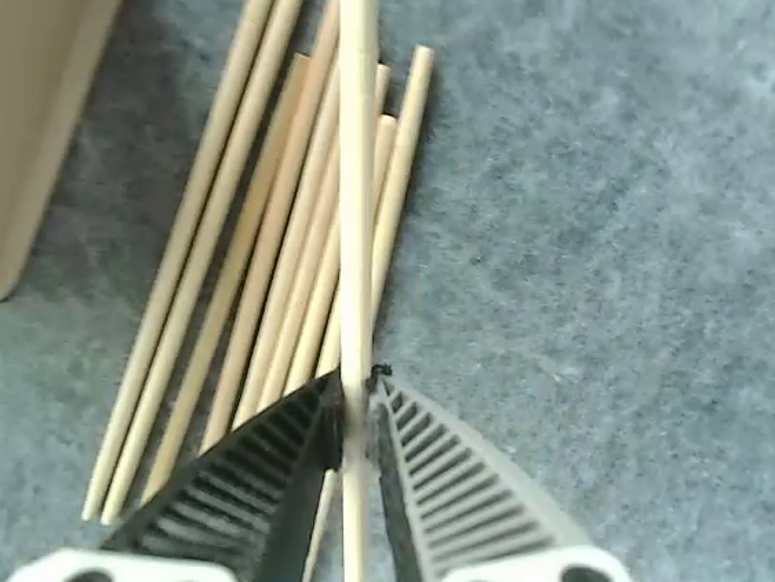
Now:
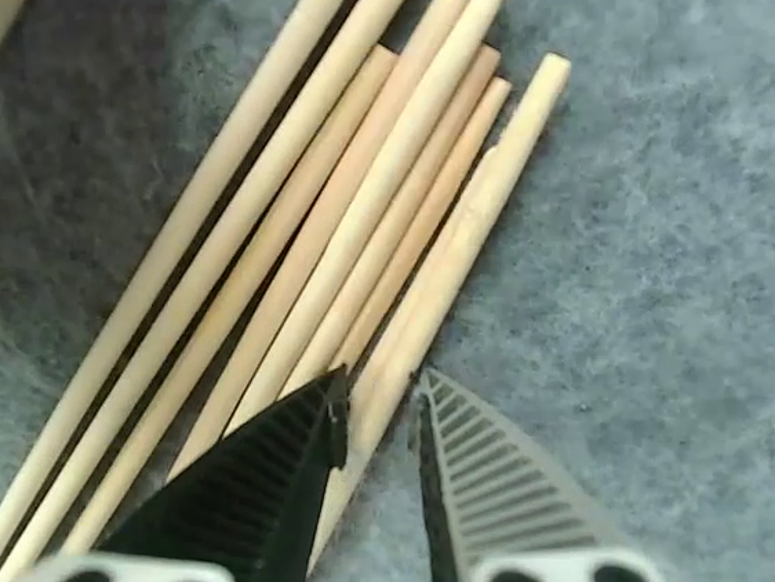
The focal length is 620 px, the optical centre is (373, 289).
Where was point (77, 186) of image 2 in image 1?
[137, 176]
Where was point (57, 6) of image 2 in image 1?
[113, 73]
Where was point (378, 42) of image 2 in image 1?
[289, 49]
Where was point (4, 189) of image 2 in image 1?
[96, 188]
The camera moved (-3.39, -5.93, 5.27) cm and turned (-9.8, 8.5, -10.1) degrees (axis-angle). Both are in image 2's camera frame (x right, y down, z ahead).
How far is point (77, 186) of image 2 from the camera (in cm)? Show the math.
Same point in image 1: (137, 176)
Lens distortion: small
Without the rotation = (137, 176) rotated by (9.8, -8.5, 10.1) degrees = (45, -5)
Parallax in y = -5 - 186 = -191 px
Pixels from centre = -5 - 289 = -294 px
Depth = (focal length × move down - pixels from centre × move ahead) / parallax = (620 × (-5.93) - (-294) × 5.27) / (-191) = (-3676.6 - (-1549.38)) / (-191) = -2127.22 / (-191) = 11.1 cm
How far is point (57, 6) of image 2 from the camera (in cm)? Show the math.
Same point in image 1: (113, 73)
Lens distortion: small
Without the rotation = (113, 73) rotated by (9.8, -8.5, 10.1) degrees = (28, -138)
Parallax in y = -138 - 6 = -144 px
Pixels from centre = -138 - 289 = -427 px
Depth = (focal length × move down - pixels from centre × move ahead) / parallax = (620 × (-5.93) - (-427) × 5.27) / (-144) = (-3676.6 - (-2250.29)) / (-144) = -1426.31 / (-144) = 9.9 cm
